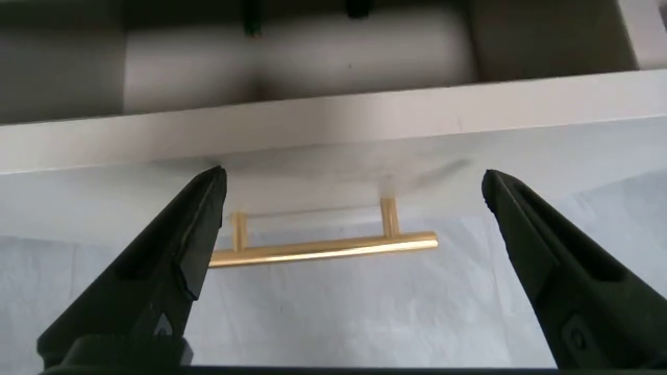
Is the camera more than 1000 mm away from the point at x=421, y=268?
nope
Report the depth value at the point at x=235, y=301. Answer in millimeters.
About 613 mm.
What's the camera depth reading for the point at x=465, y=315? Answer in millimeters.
Depth: 586 mm.
